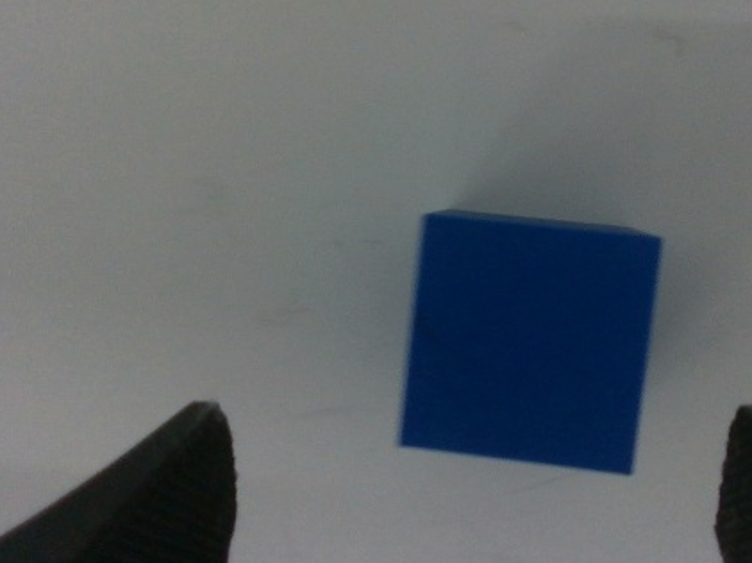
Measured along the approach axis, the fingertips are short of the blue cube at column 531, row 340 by four centimetres.
